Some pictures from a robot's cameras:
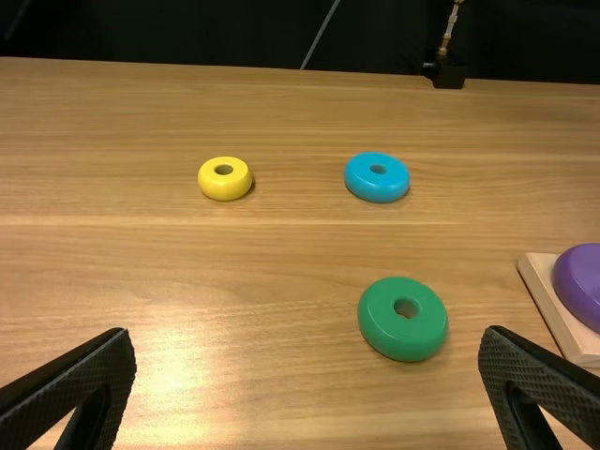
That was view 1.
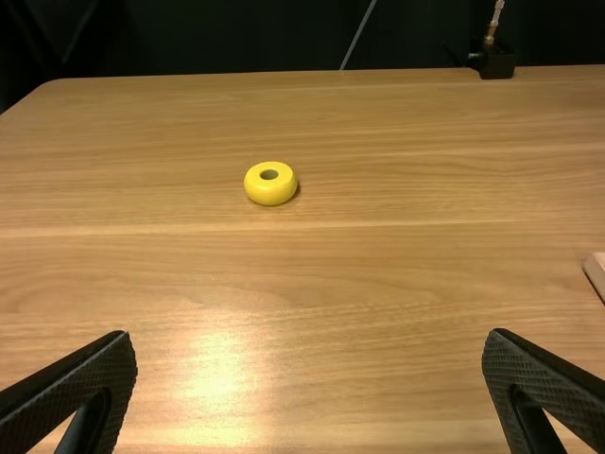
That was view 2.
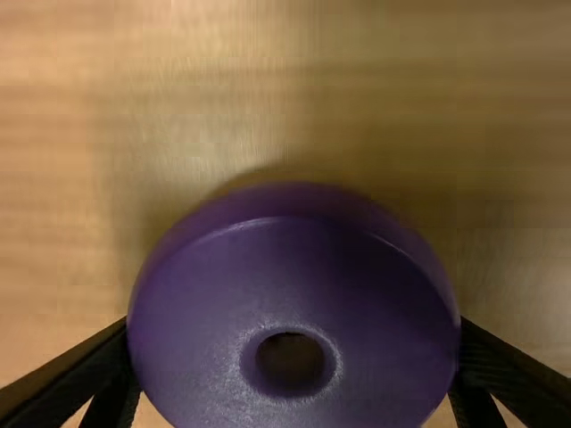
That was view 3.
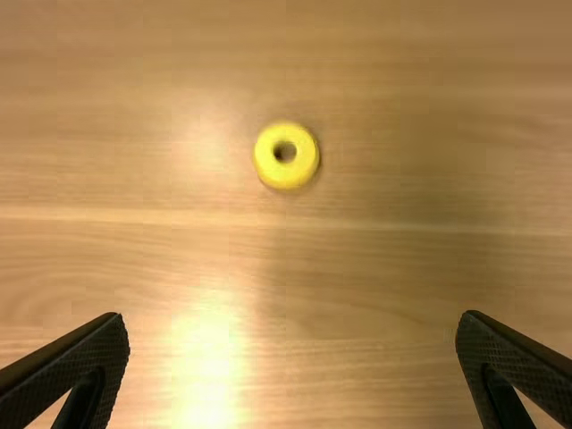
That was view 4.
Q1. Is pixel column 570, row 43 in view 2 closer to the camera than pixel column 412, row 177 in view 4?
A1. No

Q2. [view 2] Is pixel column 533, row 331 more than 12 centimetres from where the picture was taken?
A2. Yes

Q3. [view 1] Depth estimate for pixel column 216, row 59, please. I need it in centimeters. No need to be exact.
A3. 58 centimetres

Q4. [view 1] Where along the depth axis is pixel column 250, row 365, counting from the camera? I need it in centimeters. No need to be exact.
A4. 22 centimetres

